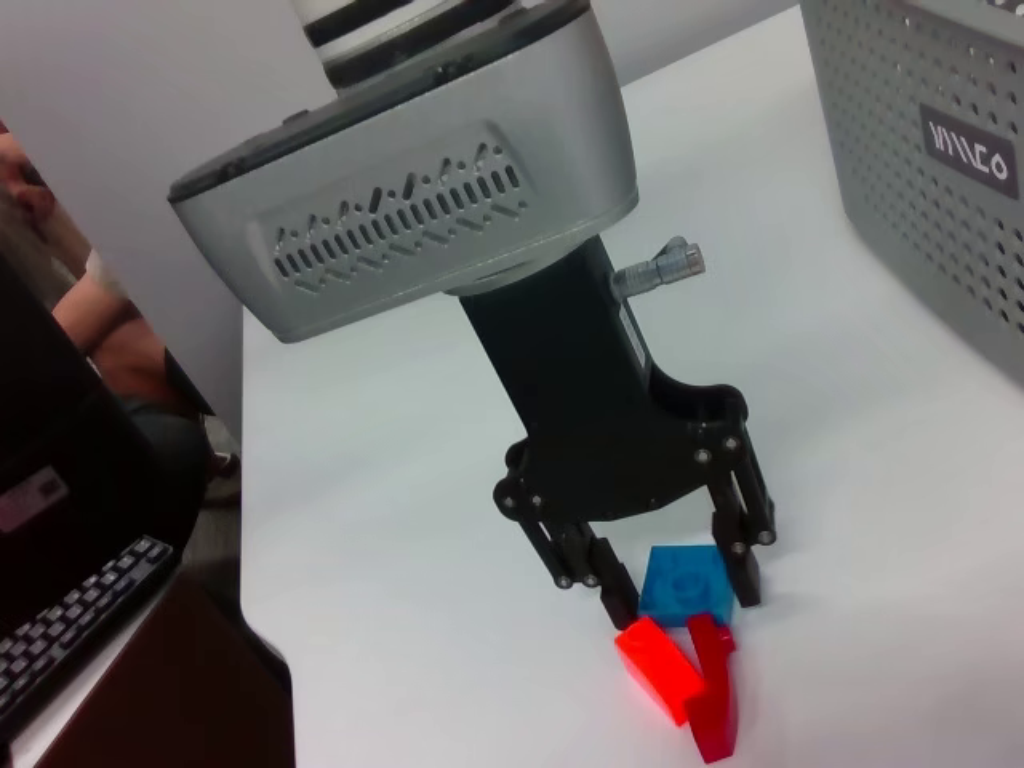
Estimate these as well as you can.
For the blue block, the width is 0.032 m.
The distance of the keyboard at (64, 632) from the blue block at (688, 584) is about 0.620 m.
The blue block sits 0.359 m from the camera.
